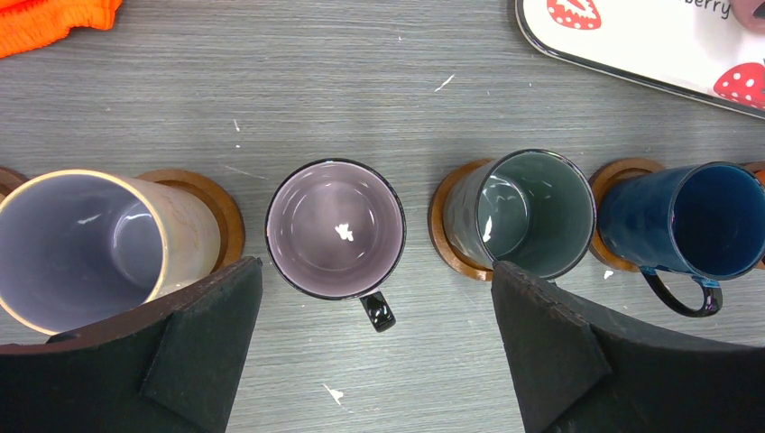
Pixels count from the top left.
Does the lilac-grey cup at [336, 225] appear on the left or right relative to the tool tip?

left

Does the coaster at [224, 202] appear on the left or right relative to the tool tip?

left

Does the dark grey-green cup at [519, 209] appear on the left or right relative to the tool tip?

right

